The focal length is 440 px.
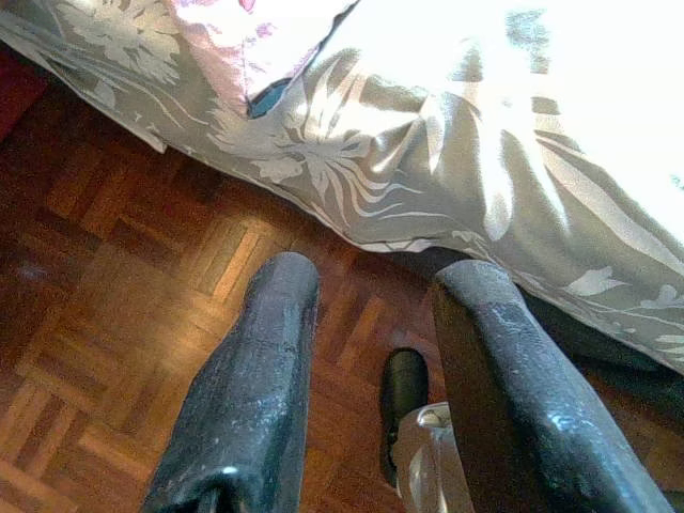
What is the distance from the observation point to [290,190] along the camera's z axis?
42.5 centimetres

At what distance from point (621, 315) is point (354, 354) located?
41.2 centimetres

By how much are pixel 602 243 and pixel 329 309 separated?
453mm

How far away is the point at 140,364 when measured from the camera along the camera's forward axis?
0.682 m

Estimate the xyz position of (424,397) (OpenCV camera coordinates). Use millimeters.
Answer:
(114, 202, 628)

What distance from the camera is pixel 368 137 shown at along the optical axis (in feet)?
0.927

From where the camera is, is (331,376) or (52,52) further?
(331,376)

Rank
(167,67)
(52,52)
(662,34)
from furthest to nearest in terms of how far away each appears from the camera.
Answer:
(52,52) → (167,67) → (662,34)

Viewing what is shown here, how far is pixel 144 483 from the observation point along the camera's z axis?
67.5 cm

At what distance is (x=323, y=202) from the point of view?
0.395 m

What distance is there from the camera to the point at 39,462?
0.677m

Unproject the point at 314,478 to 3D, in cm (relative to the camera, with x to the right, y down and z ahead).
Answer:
(-5.0, 34.1, 66.6)

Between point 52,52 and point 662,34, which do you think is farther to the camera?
point 52,52

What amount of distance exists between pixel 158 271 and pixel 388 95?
1.789 feet

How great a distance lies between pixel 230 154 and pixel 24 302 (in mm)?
545

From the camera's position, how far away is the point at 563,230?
0.910ft

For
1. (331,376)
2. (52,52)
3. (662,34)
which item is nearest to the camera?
(662,34)

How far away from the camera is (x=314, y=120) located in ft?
0.956

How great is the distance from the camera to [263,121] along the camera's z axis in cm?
30.1

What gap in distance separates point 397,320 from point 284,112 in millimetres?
441

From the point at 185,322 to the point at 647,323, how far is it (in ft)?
1.983

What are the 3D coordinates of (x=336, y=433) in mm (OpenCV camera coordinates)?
(-17, 272, 668)
